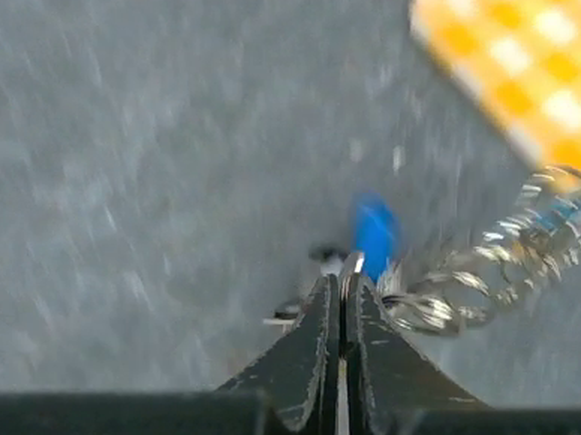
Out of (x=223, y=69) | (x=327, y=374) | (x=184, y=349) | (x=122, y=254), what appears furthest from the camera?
(x=223, y=69)

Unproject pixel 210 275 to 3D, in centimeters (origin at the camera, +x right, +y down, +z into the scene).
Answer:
(-4.1, 3.0, 31.0)

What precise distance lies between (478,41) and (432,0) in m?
0.041

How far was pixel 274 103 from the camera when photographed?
35.7cm

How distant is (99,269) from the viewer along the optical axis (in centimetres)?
31.1

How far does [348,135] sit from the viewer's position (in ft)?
1.142

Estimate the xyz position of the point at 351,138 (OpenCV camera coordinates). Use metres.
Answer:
(0.036, -0.047, 0.347)

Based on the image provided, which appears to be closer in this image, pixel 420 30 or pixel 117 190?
pixel 117 190

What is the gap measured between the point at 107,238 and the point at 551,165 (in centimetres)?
25.2

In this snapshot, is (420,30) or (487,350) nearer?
(487,350)

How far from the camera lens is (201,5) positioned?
0.389 metres

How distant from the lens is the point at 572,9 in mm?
390

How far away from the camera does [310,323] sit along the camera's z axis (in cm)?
11.3

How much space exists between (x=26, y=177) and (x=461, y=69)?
0.259m

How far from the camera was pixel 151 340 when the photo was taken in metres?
0.296

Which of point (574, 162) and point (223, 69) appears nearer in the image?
point (574, 162)

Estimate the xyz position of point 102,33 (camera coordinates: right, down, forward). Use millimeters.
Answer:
(-115, -114, 376)

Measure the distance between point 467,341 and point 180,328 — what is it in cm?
14.6

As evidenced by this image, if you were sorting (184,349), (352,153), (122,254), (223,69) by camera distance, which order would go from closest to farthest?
(184,349), (122,254), (352,153), (223,69)

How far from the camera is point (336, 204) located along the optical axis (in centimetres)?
32.9

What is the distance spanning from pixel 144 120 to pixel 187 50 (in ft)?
0.186

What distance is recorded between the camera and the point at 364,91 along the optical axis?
0.362 metres

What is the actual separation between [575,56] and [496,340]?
205mm
